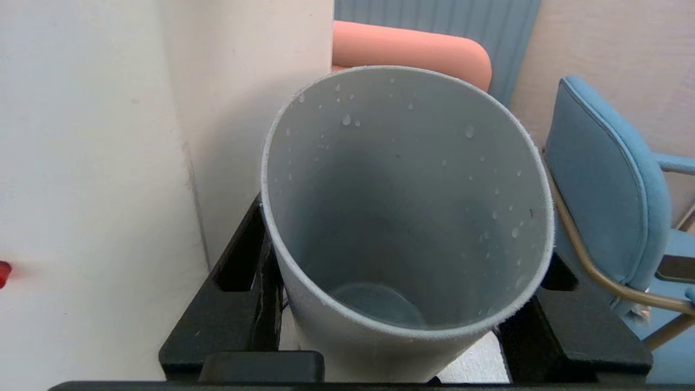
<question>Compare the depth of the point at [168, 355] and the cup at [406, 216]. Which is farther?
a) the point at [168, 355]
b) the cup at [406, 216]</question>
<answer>b</answer>
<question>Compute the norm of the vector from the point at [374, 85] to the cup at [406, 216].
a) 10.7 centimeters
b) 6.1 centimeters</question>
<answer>b</answer>
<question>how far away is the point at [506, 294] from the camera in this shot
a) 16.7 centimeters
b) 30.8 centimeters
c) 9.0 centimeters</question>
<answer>c</answer>
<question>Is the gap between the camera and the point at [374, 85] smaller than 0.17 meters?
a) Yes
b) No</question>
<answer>a</answer>
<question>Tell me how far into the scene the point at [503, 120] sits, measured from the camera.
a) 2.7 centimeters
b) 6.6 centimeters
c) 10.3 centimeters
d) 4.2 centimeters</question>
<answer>c</answer>
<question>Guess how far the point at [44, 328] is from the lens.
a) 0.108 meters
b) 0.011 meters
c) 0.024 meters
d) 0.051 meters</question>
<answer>a</answer>
